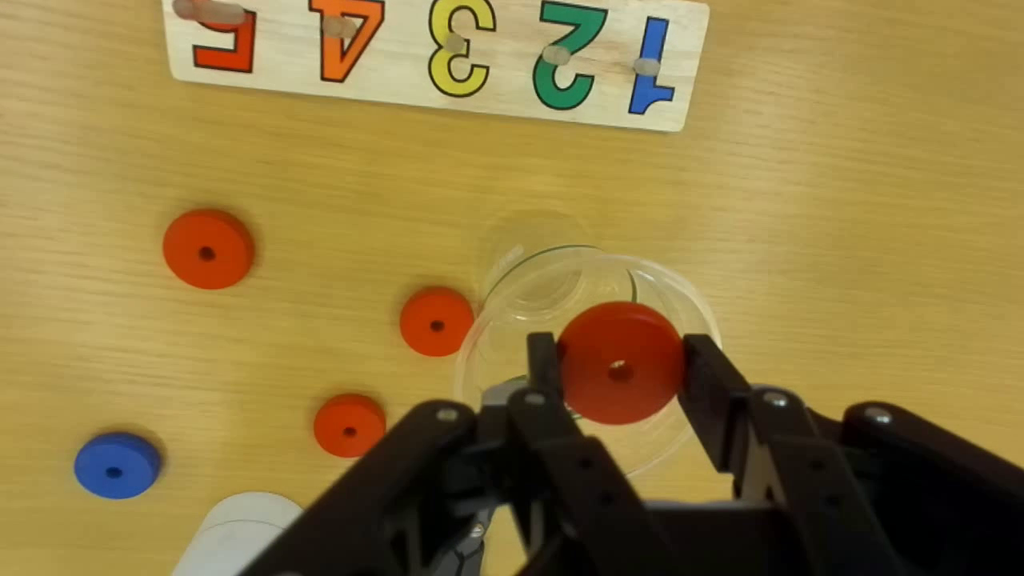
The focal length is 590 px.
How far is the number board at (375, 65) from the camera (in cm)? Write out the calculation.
Real span ≈ 21.7 cm
Opposite edges: (170, 65), (697, 65)
Span in the image = 697 − 170 = 527 px
Distance from the camera = focal length × real span ÷ span in the image = 590 × 21.7 ÷ 527 = 24.3 cm
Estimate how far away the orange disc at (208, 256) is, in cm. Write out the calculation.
Real span ≈ 3.6 cm
Opposite edges: (208, 210), (208, 289)
Span in the image = 289 − 210 = 79 px
Distance from the camera = focal length × real span ÷ span in the image = 590 × 3.6 ÷ 79 = 26.9 cm
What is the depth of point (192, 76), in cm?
23.1
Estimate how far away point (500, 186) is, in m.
0.279
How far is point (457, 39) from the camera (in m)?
0.240
